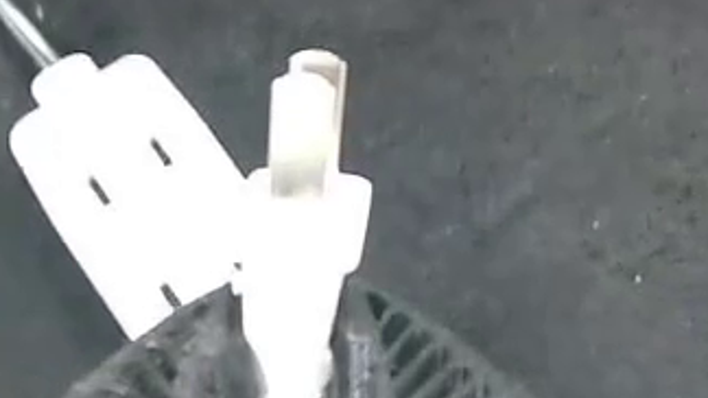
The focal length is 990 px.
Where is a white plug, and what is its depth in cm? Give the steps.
Location: (309, 211)
Edge pixels: (240, 273), (342, 286)
Span in the image = sqrt((342 - 240)**2 + (286 - 273)**2) = 103 px
Real span ~ 1.2 cm
Depth = focal length * real span / span in the image = 990 * 1.2 / 103 = 11.5 cm
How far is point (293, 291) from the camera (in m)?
0.117
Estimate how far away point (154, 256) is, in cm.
16.5
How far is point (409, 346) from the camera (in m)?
0.115
